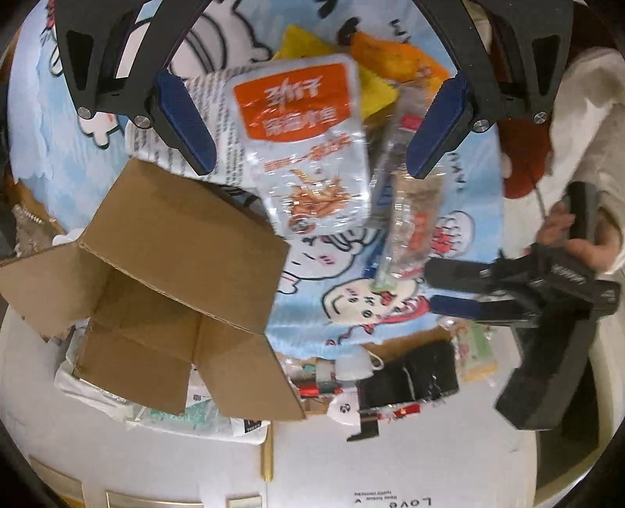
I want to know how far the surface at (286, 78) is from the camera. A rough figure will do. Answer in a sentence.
The surface at (286, 78) has a depth from the camera of 4 inches.
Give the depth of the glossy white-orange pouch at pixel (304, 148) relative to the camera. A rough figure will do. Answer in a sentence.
By my estimate, the glossy white-orange pouch at pixel (304, 148) is 5 inches from the camera.
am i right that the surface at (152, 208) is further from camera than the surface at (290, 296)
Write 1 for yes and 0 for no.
0
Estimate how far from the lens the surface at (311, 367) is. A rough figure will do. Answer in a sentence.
Looking through the camera, the surface at (311, 367) is about 23 inches away.
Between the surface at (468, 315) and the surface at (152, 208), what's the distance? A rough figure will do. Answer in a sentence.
The estimated distance from the surface at (152, 208) to the surface at (468, 315) is 10 inches.
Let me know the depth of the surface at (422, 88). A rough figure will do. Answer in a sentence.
The z-distance from the camera to the surface at (422, 88) is 5 inches.
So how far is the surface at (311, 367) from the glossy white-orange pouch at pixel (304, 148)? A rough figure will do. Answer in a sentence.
The vector from the surface at (311, 367) to the glossy white-orange pouch at pixel (304, 148) has a length of 24 inches.
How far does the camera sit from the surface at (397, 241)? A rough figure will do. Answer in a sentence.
The estimated depth of the surface at (397, 241) from the camera is 8 inches.
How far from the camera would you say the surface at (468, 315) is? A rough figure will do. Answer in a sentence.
The estimated depth of the surface at (468, 315) from the camera is 7 inches.
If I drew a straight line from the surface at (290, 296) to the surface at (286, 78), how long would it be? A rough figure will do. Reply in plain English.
Straight-line distance, the surface at (290, 296) to the surface at (286, 78): 11 inches.
